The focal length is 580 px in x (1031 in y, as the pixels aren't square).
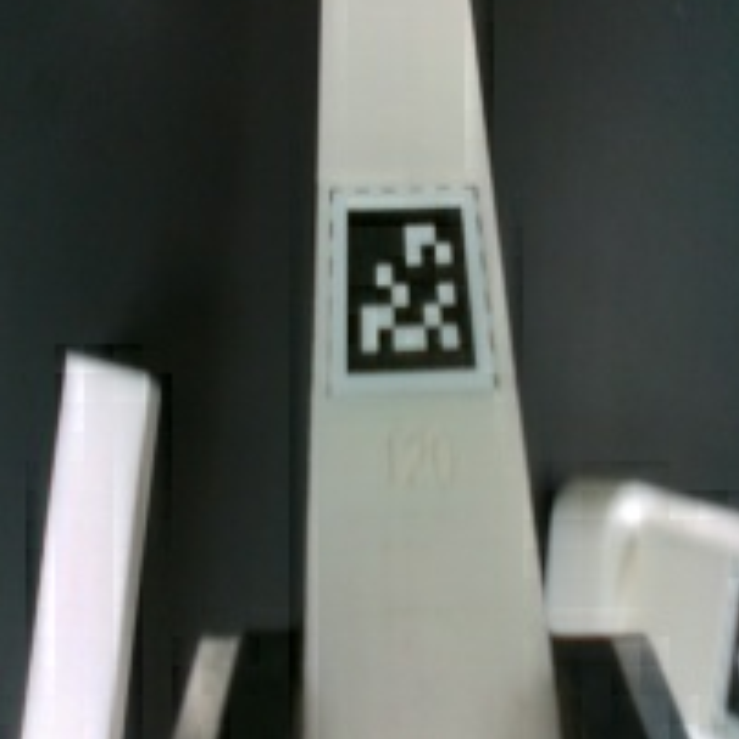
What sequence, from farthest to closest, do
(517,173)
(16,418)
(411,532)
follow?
(517,173)
(16,418)
(411,532)

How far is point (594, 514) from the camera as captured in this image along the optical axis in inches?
7.30

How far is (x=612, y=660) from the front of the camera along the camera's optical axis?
82 millimetres

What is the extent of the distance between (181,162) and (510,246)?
0.387 ft

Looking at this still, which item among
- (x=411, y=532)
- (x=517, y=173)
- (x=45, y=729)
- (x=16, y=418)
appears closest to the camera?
(x=411, y=532)

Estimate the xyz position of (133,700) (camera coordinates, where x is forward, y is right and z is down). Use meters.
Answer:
(0.179, -0.072, 0.057)

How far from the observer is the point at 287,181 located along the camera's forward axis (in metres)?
0.20

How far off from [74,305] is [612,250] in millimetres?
192

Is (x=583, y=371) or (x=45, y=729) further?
(x=583, y=371)

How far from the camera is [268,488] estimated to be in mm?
191

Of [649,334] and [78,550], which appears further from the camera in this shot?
[649,334]

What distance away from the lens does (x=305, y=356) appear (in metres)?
0.20

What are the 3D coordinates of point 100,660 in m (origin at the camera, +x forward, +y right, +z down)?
(0.149, -0.068, 0.042)

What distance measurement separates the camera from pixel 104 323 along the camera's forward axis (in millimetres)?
181

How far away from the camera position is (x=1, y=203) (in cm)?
17.6

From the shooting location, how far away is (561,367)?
219 mm

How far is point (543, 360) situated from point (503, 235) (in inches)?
1.20

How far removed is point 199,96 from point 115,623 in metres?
0.10

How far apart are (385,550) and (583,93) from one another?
185 millimetres

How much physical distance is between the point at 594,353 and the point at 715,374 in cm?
5.6

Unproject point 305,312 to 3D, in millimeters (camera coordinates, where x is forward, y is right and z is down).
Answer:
(196, -22, -11)

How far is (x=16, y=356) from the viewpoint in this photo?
0.573 ft

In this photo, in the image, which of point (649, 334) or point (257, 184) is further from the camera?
point (649, 334)
